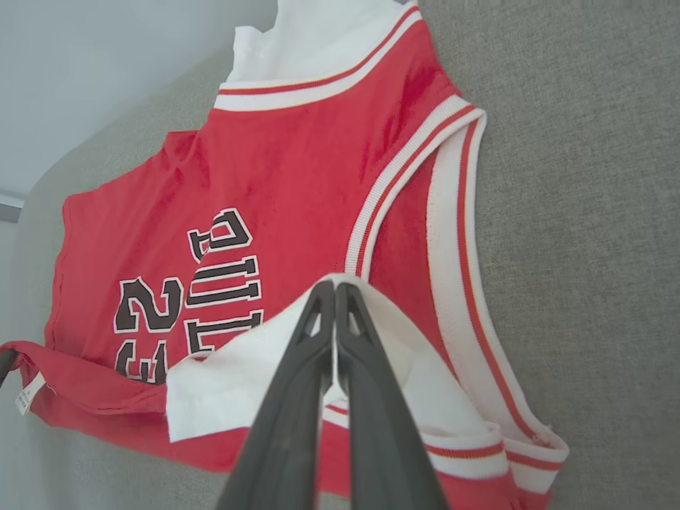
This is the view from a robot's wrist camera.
* **distance camera to the garment at (290, 171):** 205 millimeters
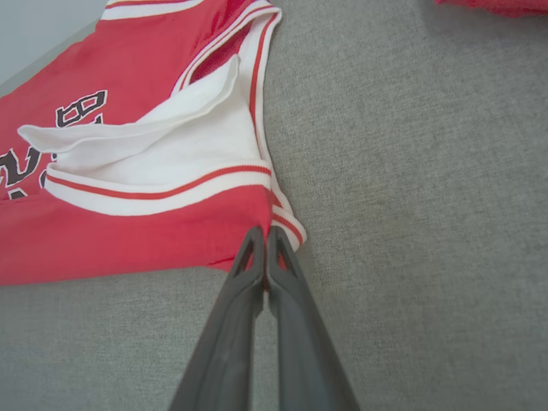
* **distance camera to the garment at (138, 172):** 152 millimeters
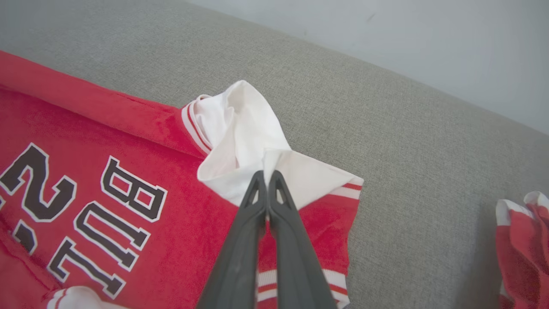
* **distance camera to the turned-up white sleeve at (240, 128):** 135 millimeters
